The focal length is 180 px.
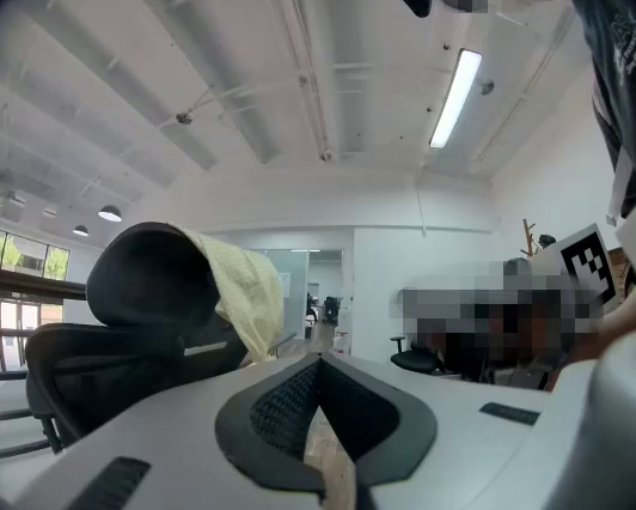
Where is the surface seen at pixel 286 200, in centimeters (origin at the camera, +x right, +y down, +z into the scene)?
(-55.1, -95.4, 306.2)

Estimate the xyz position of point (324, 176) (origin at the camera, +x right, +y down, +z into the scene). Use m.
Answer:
(0.115, -1.376, 3.029)

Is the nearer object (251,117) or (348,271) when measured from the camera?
(251,117)

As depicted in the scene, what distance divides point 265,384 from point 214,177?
4364mm

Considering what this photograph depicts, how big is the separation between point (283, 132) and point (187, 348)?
10.749ft

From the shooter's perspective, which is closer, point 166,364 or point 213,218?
point 166,364

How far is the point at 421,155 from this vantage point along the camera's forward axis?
265.0cm

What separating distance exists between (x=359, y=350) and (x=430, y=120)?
3610mm

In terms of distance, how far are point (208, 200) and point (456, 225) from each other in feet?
15.293

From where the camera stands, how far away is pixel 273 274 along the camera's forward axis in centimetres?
29.5

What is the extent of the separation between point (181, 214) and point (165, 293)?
4409 millimetres

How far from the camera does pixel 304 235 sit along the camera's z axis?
3732 mm

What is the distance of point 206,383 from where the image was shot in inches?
2.48

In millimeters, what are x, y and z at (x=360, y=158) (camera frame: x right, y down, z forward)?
(747, -1710, 2953)

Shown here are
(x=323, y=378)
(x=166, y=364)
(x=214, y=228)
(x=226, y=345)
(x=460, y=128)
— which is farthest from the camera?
(x=214, y=228)

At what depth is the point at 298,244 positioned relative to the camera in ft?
12.456

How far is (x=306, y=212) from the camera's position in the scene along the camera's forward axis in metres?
2.962

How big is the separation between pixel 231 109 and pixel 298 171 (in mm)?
1507

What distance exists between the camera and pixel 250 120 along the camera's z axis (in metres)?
2.401

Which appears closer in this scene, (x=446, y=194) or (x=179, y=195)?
(x=446, y=194)

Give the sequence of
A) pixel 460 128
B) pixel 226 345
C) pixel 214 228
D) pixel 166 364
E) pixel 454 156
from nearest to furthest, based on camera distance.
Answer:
pixel 166 364 < pixel 226 345 < pixel 460 128 < pixel 454 156 < pixel 214 228

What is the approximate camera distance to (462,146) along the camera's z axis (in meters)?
2.213

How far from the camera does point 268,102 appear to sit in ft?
6.940
